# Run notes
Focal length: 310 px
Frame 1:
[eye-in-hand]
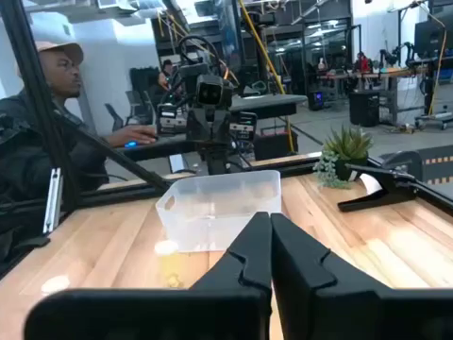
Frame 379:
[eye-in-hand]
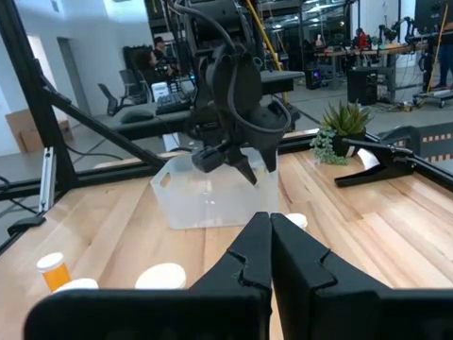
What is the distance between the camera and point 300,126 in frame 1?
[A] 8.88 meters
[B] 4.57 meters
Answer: [B]
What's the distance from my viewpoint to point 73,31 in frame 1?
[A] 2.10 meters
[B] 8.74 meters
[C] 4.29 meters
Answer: [C]
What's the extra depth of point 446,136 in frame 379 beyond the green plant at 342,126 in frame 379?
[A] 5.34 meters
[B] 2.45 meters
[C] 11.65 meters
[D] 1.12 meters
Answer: [B]
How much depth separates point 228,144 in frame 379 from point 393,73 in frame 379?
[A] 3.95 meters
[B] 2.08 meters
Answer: [A]
